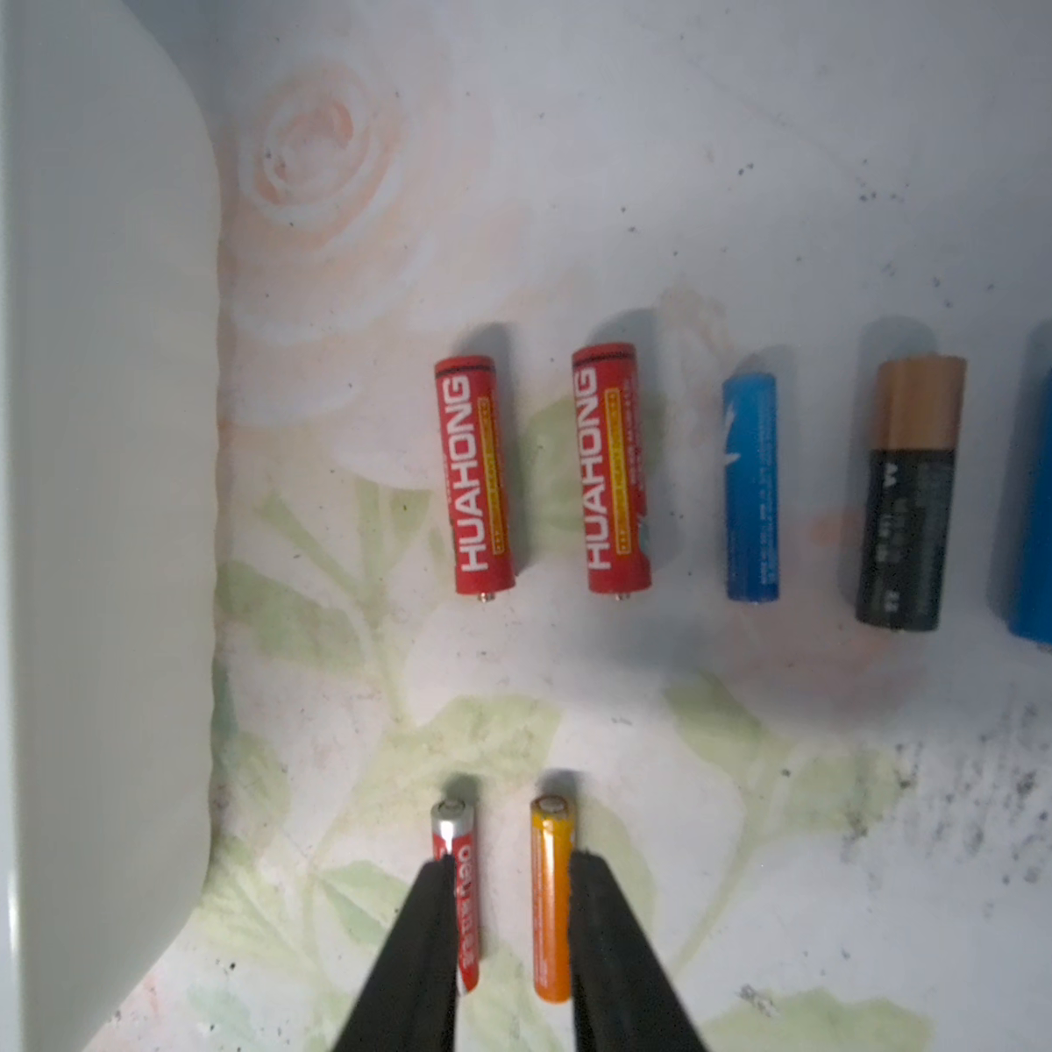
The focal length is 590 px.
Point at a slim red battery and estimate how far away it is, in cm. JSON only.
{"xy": [451, 816], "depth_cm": 13.9}
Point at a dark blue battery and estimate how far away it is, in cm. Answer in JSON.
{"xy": [749, 392], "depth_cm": 11.6}
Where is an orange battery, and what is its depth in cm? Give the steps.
Position in the image: (551, 813)
Edge pixels: (553, 795), (553, 1002)
Size in the image = 1002 - 795 = 207 px
Physical size ≈ 4.6 cm
Depth = focal length · physical size / size in the image = 590 · 4.6 / 207 = 13.1 cm
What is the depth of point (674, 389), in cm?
12.7
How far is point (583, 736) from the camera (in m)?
0.138
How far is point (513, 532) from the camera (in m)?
0.137
